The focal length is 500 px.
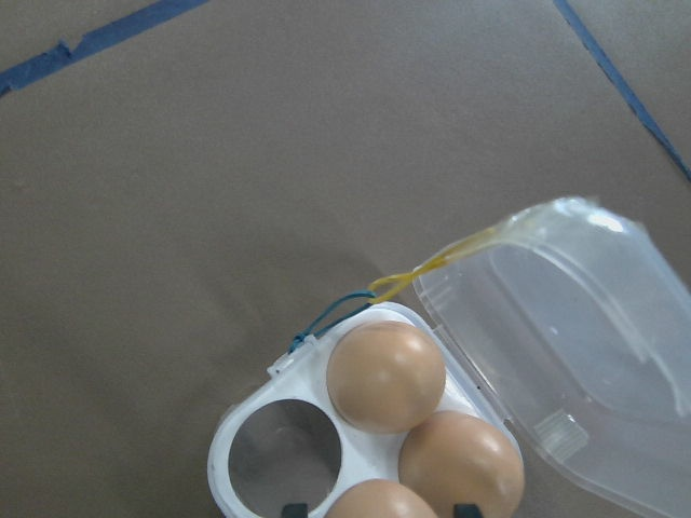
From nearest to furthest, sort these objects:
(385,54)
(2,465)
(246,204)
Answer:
(2,465) → (246,204) → (385,54)

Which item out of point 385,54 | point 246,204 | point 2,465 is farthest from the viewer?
point 385,54

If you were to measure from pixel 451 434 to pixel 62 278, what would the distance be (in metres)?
0.165

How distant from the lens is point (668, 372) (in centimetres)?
11.4

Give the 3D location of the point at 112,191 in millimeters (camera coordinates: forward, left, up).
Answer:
(214, 100, 30)

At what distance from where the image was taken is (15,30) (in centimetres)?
21.5

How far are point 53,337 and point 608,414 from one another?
0.723 feet

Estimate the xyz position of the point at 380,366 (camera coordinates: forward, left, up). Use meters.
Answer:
(0.178, -0.012, -0.037)

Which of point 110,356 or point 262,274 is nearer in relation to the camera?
point 110,356

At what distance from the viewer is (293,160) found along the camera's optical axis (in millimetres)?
242

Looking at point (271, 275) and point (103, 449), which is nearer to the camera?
point (103, 449)

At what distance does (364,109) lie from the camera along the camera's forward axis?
259mm

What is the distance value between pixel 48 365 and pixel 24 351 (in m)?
0.010

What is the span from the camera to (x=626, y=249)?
11.7cm

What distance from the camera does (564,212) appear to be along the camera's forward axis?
4.75 inches

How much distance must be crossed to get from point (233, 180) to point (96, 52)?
83 millimetres

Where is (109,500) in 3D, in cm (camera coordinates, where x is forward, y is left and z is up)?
(19.2, 9.1, -9.1)

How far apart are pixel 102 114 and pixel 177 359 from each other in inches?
4.40

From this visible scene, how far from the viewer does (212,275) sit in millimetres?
220

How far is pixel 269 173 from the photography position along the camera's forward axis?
237 mm

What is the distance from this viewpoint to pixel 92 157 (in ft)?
0.704

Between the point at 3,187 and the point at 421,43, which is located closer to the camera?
the point at 3,187

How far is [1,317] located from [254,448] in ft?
0.364
